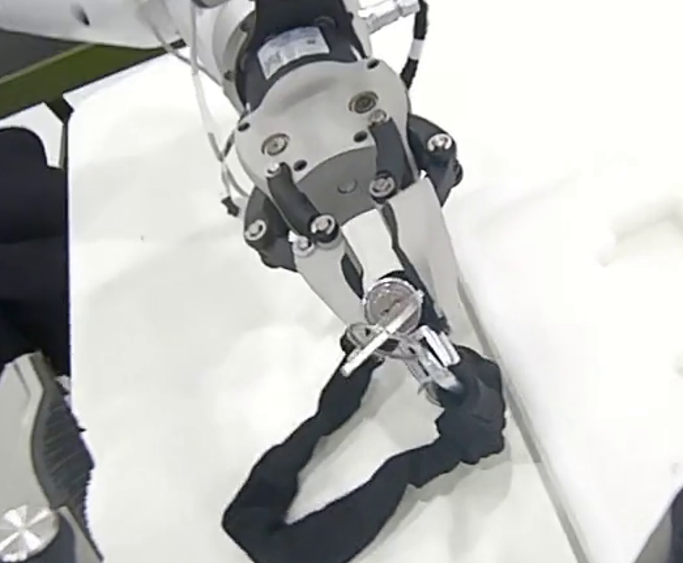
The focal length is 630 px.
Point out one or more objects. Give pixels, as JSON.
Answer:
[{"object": "black cable", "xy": [353, 504]}]

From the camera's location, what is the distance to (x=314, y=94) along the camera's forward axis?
10.43 inches

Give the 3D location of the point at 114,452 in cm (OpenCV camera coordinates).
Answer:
(-15.4, 11.5, 41.7)

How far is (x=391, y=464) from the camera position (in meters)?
0.333

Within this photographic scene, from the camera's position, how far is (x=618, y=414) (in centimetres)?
28.6

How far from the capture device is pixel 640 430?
28.0cm

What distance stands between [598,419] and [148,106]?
0.480 metres

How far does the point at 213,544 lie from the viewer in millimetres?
363

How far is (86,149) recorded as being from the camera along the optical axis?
58.8 centimetres

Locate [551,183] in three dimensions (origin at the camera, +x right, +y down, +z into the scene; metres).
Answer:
(0.119, -0.056, 0.358)

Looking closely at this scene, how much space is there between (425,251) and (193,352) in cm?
26.2

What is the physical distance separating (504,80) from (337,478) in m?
0.304

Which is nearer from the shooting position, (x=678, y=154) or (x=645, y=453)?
(x=645, y=453)

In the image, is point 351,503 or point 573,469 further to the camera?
point 351,503

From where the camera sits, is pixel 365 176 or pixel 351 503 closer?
pixel 365 176

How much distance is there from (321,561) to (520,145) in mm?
291

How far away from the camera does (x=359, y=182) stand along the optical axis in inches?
9.98

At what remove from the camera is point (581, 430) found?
28.9 centimetres
